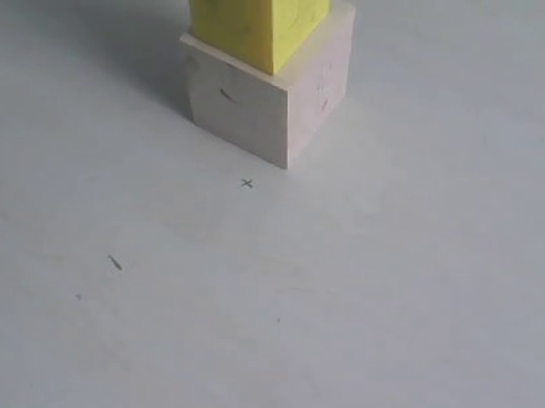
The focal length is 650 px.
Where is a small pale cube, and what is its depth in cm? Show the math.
Location: (259, 111)
Endpoints: (191, 110), (347, 78)
Apparent size = √((347 − 191)² + (110 − 78)²) = 159 px
Real size ≈ 11.1 cm
Depth = focal length × real size / apparent size = 650 × 11.1 / 159 = 45.4 cm
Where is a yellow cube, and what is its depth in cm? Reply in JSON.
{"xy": [259, 32], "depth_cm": 36.6}
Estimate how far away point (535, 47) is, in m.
0.486
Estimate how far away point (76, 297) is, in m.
0.428
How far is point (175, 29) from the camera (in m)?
0.522
